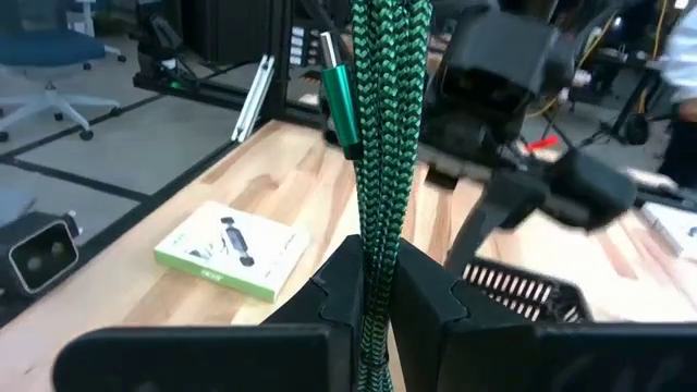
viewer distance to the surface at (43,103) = 220.8 cm
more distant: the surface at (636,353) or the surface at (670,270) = The surface at (670,270)
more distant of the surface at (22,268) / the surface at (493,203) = The surface at (22,268)
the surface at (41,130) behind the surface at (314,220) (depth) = 170.6 cm
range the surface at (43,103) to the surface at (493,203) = 288.9 cm
